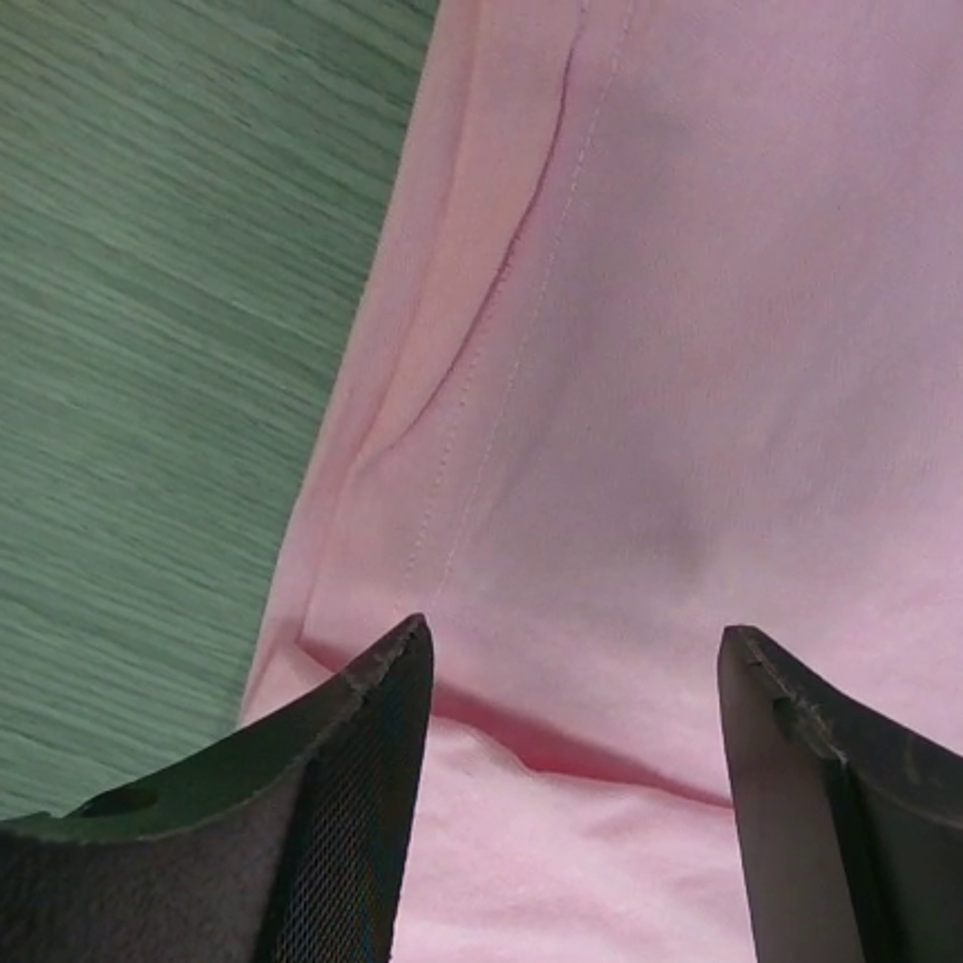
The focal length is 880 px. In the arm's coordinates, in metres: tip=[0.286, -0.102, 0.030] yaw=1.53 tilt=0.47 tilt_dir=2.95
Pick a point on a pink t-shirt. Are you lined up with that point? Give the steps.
Pink t-shirt: pixel (870, 329)
Spot straight below the gripper: (574, 593)
Offset right in the picture ≈ 0.051 m
Offset up in the picture ≈ 0.049 m
Picture right, in the arm's axes = (cos(yaw), sin(yaw)) = (cos(1.53), sin(1.53)) = (0.041, 0.999)
Picture up, in the arm's axes = (-sin(yaw), cos(yaw)) = (-0.999, 0.041)
Move = offset right × picture right + offset up × picture up = 0.051 × (0.041, 0.999) + 0.049 × (-0.999, 0.041) = (-0.047, 0.053) m
New position = tip + move = (0.286, -0.102) + (-0.047, 0.053) = (0.239, -0.049) m
Distance to move = √((-0.047)² + 0.053²) = 0.071 m
Lined up (within 0.02 m)? 0.071 ≥ 0.02, so no
